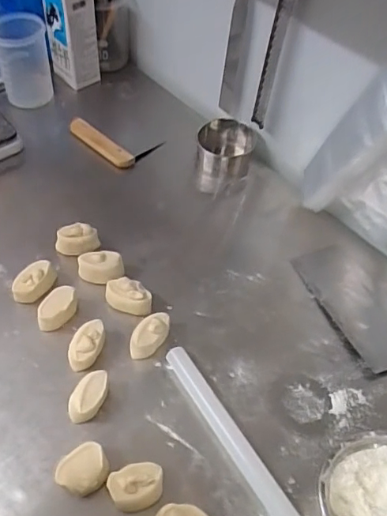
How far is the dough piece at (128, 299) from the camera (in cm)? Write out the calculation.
Endpoints: (105, 296), (152, 296)
True size ≈ 6.6 cm
Size in the image = 152 - 105 = 47 px
Focal length ≈ 500 px
Distance = focal length · true size / size in the image = 500 · 6.6 / 47 = 70.2 cm
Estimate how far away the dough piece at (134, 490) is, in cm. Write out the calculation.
Endpoints: (106, 486), (163, 486)
True size ≈ 6.3 cm
Size in the image = 163 - 106 = 57 px
Distance = focal length · true size / size in the image = 500 · 6.3 / 57 = 55.3 cm
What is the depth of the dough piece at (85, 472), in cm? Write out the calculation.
Endpoints: (55, 483), (102, 448)
True size ≈ 6.7 cm
Size in the image = √((102 - 55)² + (483 - 448)²) = 59 px
Distance = focal length · true size / size in the image = 500 · 6.7 / 59 = 56.8 cm
